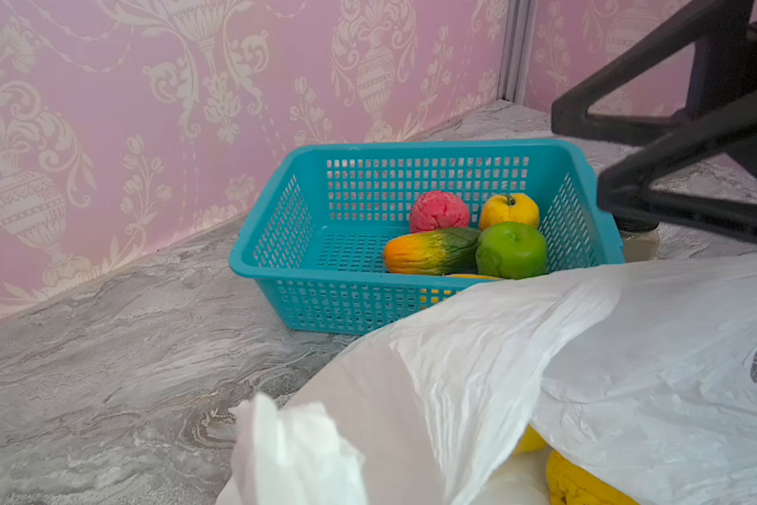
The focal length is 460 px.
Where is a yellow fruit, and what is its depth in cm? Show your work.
Position in the image: (513, 207)
Endpoints: (481, 212), (538, 210)
Apparent size = √((538 - 481)² + (212 - 210)²) = 57 px
Real size ≈ 6.3 cm
Depth = focal length · real size / apparent size = 460 · 6.3 / 57 = 50.8 cm
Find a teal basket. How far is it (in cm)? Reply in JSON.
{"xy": [326, 219], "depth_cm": 65.5}
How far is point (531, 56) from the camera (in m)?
0.90
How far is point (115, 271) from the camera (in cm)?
68.1
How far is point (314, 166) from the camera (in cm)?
62.4
